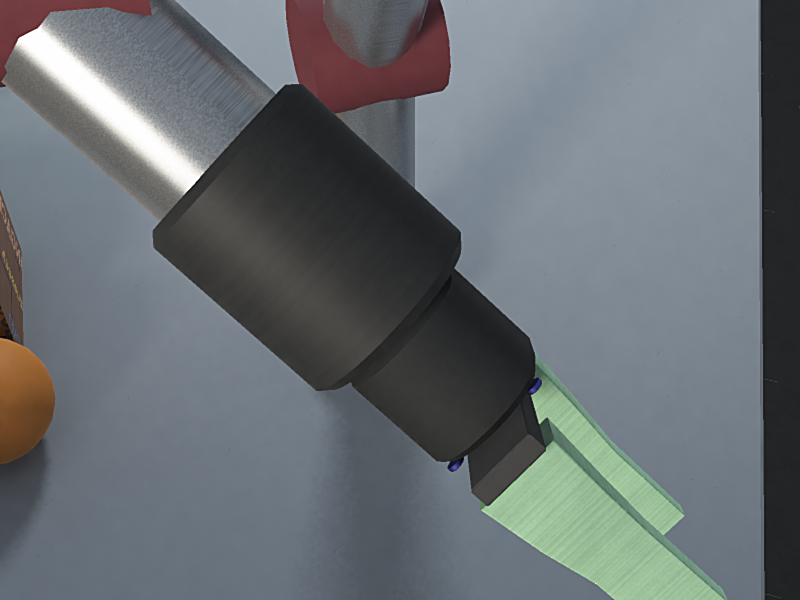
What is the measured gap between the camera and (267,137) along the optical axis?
300mm

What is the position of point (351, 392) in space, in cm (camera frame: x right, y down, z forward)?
(-2.7, 5.1, 70.0)

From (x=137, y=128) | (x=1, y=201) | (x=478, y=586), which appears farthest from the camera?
(x=1, y=201)

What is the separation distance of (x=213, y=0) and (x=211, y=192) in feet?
2.20

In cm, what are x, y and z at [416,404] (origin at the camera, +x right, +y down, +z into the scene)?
(0.4, 2.6, 31.4)

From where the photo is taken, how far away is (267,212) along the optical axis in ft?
0.98

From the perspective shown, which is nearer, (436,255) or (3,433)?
(436,255)

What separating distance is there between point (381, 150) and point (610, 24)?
1.186ft

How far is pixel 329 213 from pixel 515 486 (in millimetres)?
79

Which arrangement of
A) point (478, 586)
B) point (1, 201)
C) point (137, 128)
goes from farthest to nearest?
point (1, 201)
point (478, 586)
point (137, 128)

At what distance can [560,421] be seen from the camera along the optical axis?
0.37 m

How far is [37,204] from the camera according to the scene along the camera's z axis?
797 mm

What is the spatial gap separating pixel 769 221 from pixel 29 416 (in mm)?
1439

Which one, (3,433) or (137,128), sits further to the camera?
(3,433)

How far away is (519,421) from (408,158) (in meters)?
0.34

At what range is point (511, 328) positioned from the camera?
0.33m

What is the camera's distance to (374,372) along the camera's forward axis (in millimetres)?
314

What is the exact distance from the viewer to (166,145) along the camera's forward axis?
0.30 metres

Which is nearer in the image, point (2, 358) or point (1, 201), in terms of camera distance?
point (2, 358)

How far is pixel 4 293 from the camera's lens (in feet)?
2.26

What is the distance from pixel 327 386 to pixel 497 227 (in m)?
0.47

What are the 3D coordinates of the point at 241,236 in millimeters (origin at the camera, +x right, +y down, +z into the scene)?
(-38, -15, 301)

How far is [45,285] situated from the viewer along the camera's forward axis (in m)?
0.75
